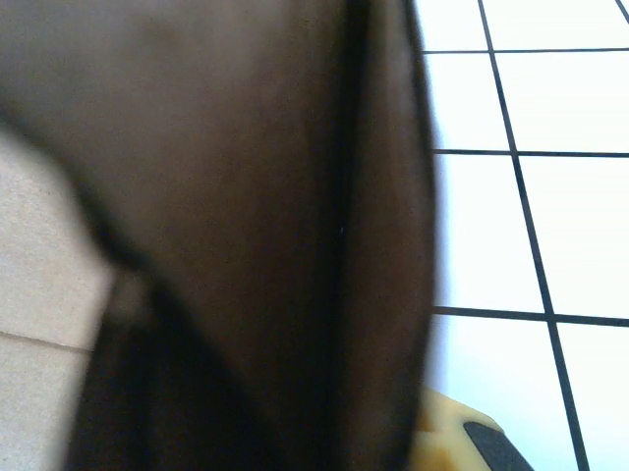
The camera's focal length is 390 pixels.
**Question:** Is the surface at x=440, y=316 more remote from the camera than the surface at x=472, y=70?
**Answer:** nope

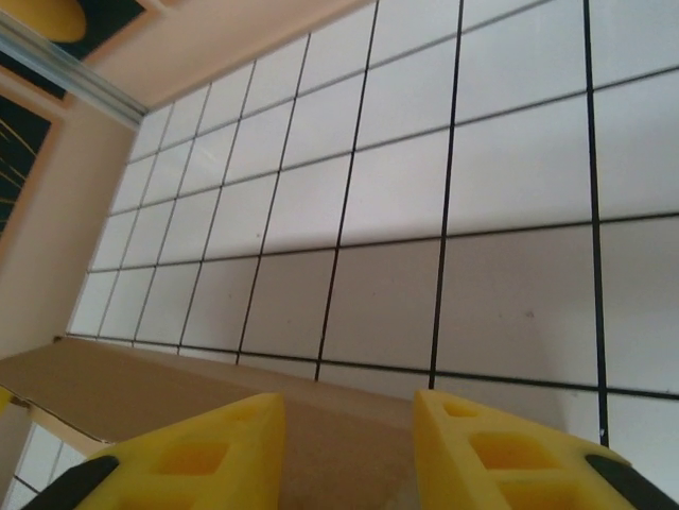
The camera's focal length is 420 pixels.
**Question:** Is the surface at x=632, y=197 more remote from the camera than the surface at x=329, y=181?
**Answer:** nope

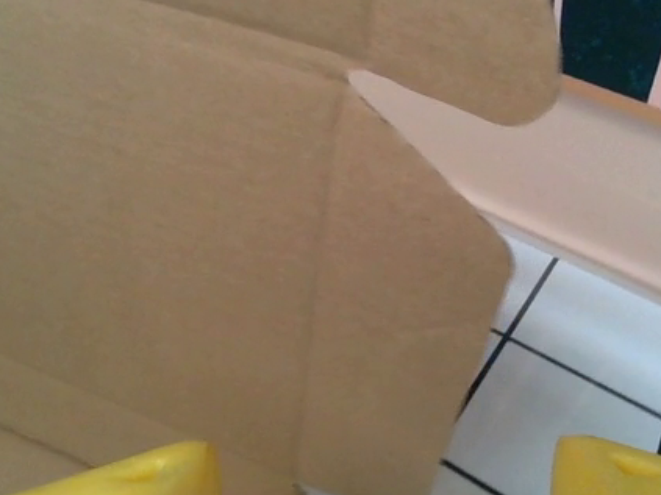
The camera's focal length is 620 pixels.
**Question:** Is the surface at x=42, y=47 more remote from the camera than the surface at x=216, y=0?
**Answer:** yep

